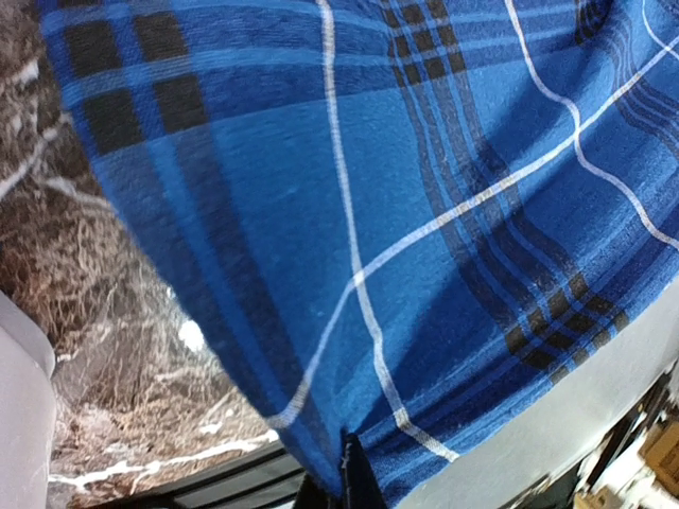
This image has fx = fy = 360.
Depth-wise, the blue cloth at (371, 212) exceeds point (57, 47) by 57mm.
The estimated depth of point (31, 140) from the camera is 95mm.
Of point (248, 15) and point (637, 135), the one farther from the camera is point (637, 135).
